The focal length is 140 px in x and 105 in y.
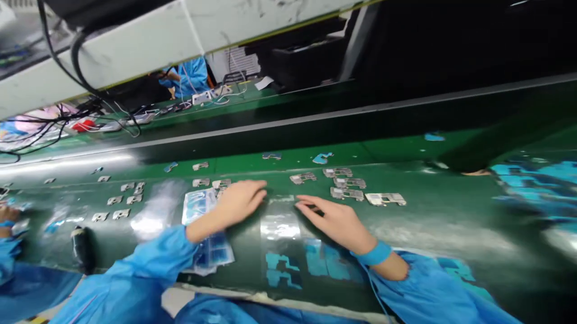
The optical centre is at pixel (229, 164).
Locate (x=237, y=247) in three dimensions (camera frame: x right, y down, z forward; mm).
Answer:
(21, 273, 355)

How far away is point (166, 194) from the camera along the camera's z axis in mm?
538

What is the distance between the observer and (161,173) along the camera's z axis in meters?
0.638

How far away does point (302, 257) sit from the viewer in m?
0.315

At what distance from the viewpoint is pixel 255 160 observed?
532 millimetres

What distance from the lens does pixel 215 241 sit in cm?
36.9

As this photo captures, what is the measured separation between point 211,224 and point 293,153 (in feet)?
1.327

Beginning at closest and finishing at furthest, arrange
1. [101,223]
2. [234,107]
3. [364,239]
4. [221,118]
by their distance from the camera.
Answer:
[364,239] < [101,223] < [234,107] < [221,118]

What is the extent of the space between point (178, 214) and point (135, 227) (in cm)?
16.7

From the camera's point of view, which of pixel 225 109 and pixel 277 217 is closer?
pixel 277 217

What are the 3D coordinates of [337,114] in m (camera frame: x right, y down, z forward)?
(0.437, -0.270, 0.576)

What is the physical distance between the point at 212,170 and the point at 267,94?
74.4 cm

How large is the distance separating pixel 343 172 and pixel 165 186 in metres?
0.605

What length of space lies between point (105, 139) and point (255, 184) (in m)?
1.550

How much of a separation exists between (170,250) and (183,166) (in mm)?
421

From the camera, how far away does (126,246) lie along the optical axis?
17.32 inches

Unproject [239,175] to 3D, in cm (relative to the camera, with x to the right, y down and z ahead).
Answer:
(3.9, 5.1, 50.6)

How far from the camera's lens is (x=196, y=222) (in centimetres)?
31.5

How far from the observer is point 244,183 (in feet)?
1.165

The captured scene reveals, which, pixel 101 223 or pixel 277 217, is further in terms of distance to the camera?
pixel 101 223

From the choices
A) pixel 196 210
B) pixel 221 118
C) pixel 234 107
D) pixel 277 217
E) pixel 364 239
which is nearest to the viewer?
pixel 364 239

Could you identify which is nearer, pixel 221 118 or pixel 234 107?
pixel 234 107

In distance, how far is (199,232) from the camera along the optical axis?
0.979 ft
